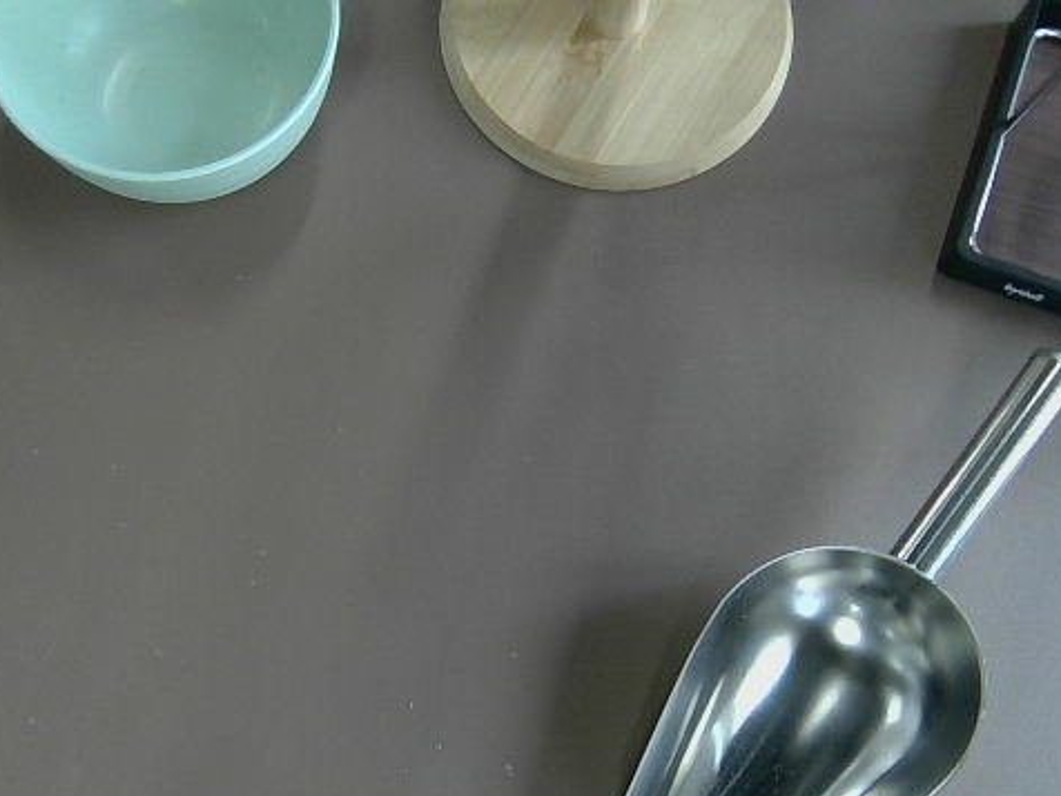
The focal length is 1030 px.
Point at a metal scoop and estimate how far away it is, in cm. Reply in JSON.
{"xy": [821, 712], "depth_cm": 37.9}
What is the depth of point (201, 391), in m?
0.416
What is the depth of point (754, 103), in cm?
43.1
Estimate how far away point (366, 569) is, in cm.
40.3
